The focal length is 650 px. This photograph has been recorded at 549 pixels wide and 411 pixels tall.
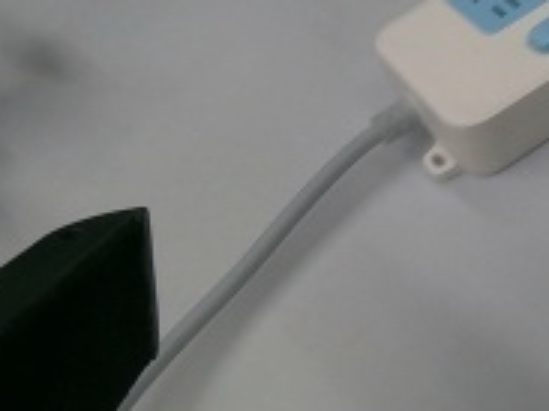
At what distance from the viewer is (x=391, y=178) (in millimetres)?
241

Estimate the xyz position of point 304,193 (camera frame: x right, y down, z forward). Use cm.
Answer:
(1.2, -0.4, 23.7)

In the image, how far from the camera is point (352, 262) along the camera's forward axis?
22.8 centimetres

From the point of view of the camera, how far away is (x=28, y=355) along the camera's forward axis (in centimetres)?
7.4

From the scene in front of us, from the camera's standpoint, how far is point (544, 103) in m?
0.20

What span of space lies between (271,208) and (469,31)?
0.10 meters

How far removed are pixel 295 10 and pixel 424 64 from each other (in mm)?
126

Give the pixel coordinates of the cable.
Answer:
[235,277]

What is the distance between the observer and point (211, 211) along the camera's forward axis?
276 mm

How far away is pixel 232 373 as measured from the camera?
0.741 ft

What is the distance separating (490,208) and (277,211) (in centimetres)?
8.5

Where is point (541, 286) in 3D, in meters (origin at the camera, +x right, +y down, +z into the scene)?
(0.081, 0.025, 0.189)

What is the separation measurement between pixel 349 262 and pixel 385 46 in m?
0.08

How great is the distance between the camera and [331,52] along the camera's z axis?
0.986 feet

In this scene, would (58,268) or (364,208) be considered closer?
(58,268)

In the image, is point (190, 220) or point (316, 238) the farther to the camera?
point (190, 220)

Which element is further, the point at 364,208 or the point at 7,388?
the point at 364,208

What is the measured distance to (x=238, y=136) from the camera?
0.29 metres
